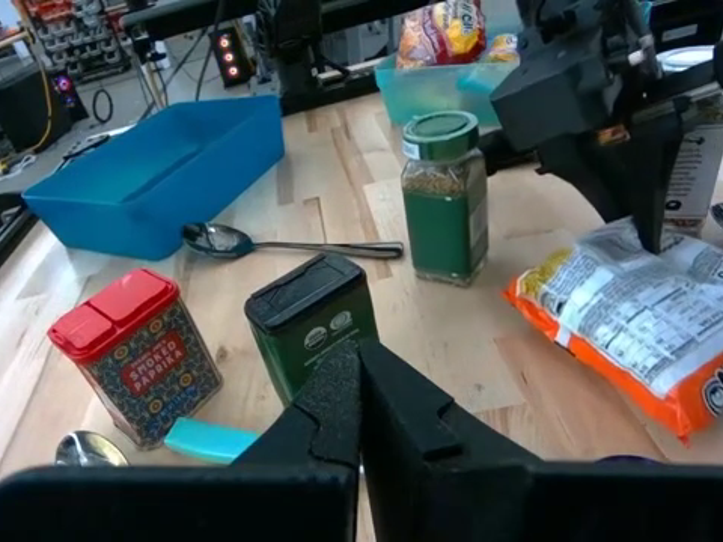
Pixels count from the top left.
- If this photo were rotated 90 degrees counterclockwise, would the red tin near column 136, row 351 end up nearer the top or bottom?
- Bottom
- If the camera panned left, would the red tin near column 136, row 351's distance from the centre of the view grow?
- No
